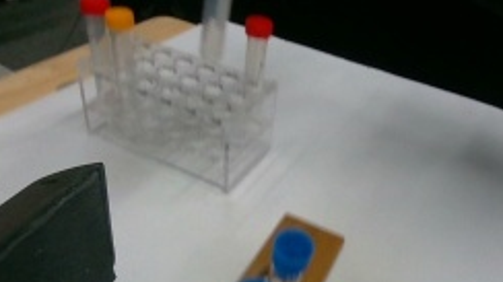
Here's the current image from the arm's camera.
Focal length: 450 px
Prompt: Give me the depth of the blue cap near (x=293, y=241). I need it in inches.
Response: 7.0 inches

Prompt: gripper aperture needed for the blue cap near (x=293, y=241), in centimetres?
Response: 1.4 centimetres

